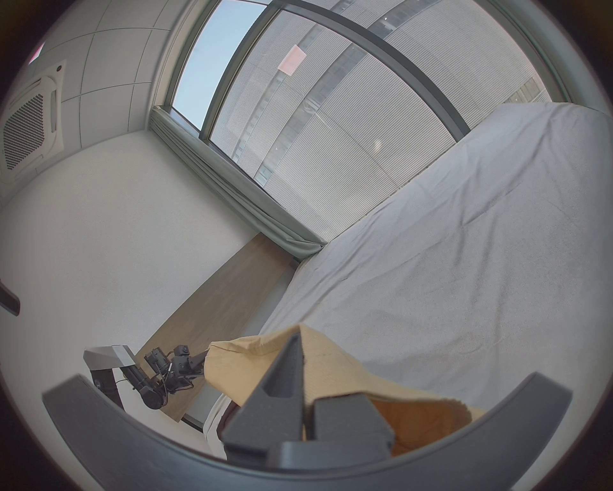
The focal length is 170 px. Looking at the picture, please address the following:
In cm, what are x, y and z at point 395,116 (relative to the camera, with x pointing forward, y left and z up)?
(81.5, -57.7, 83.2)

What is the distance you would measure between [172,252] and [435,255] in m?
1.409

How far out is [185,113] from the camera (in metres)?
1.302

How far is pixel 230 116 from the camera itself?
46.96 inches

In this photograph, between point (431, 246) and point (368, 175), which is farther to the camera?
point (368, 175)

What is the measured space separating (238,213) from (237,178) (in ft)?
1.054

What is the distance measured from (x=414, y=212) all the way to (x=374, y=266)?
0.291 meters

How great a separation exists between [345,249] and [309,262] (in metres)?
0.425

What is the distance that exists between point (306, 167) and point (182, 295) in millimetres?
1271

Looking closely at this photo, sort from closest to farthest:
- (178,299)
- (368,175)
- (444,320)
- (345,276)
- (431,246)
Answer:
(444,320) < (431,246) < (345,276) < (178,299) < (368,175)

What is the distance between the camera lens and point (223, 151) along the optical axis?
1402mm

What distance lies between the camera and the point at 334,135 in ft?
3.400

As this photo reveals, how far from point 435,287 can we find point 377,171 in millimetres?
1001

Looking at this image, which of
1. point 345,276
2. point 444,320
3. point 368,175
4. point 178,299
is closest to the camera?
point 444,320

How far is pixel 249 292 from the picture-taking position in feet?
3.717

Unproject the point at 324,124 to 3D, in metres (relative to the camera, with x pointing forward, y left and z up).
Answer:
(1.016, -0.133, 0.859)

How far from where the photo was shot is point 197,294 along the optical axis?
91.6 centimetres

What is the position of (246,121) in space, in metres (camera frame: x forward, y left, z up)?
(1.179, 0.517, 1.068)

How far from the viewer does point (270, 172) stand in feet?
4.470

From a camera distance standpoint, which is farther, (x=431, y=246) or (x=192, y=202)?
(x=192, y=202)

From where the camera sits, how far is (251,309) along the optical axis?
1.072m

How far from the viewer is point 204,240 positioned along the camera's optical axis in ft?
3.854

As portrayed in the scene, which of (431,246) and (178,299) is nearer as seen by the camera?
(431,246)
